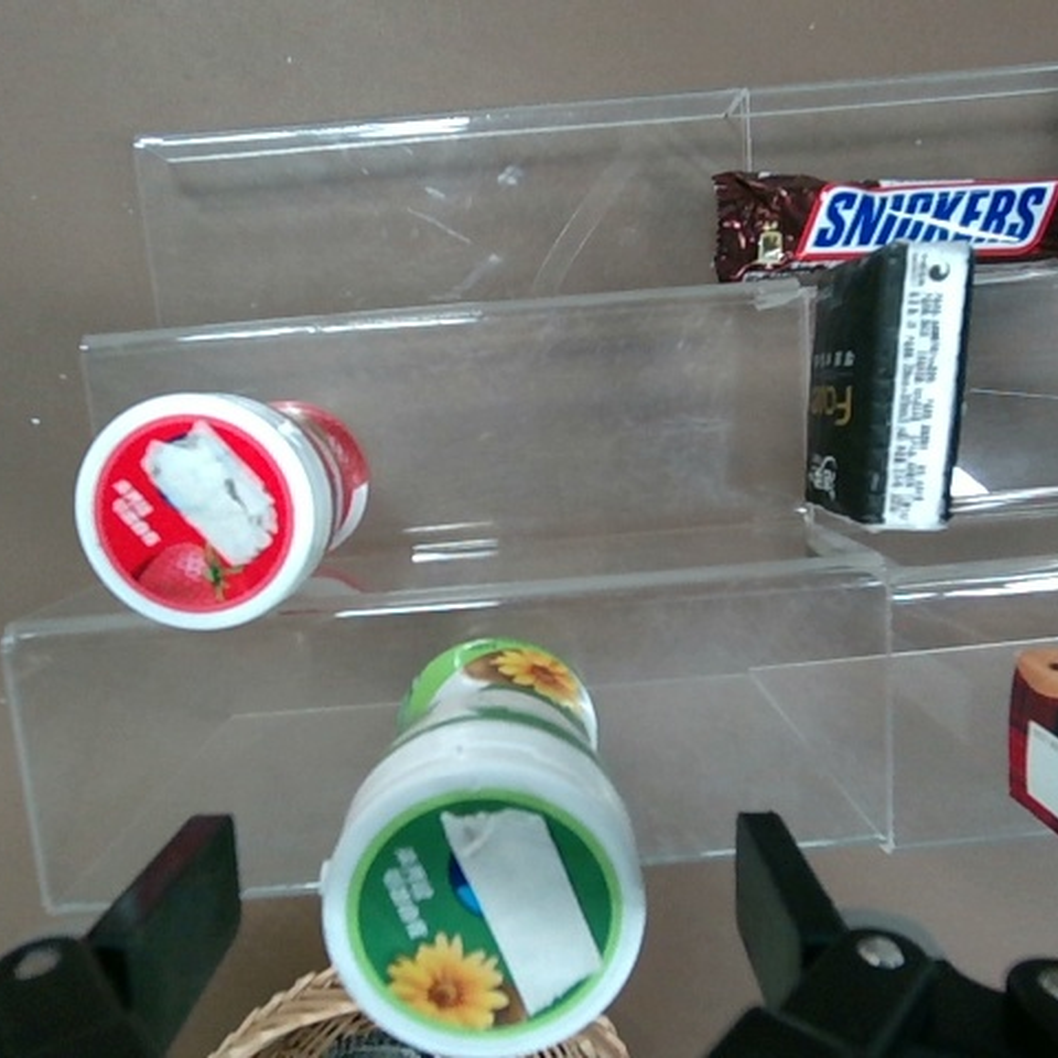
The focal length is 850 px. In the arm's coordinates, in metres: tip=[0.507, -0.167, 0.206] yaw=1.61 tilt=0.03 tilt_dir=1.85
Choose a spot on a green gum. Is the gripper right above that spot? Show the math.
Green gum: at (483, 871)
Where the gripper would land: (490, 821)
Gap right in the picture ≈ -0.001 m
Gap up in the picture ≈ -0.002 m
Picture right, in the arm's axes = (cos(yaw), sin(yaw)) = (cos(1.61), sin(1.61)) = (-0.039, 0.999)
Picture up, in the arm's axes = (-sin(yaw), cos(yaw)) = (-0.999, -0.039)
Move = gap right × picture right + gap up × picture up = -0.001 × (-0.039, 0.999) + (-0.002) × (-0.999, -0.039) = (0.002, -0.001) m
Goal = tip + move = (0.507, -0.167) + (0.002, -0.001) = (0.509, -0.168) m
Length of the move = √(0.002² + (-0.001)²) = 0.002 m
Lined up (within 0.02 m)? 0.002 < 0.02, so yes
